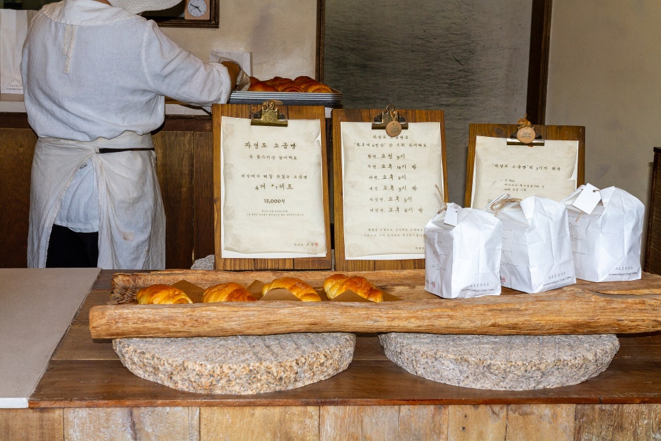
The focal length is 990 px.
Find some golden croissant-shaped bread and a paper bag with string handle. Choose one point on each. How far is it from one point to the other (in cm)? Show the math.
Golden croissant-shaped bread: at (352, 285), depth ≈ 248.1 cm
Paper bag with string handle: at (534, 244), depth ≈ 238.4 cm
Difference across the image ≈ 44.6 cm
Depth difference = 248.1 - 238.4 = 9.7 cm
Total distance = √(difference across the image² + depth difference²) = √(44.6² + 9.7²) = 45.6 cm
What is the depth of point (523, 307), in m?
2.325
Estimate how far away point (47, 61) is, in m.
3.330
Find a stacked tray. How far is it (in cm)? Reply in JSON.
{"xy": [288, 97], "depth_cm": 359.2}
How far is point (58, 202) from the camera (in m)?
3.528
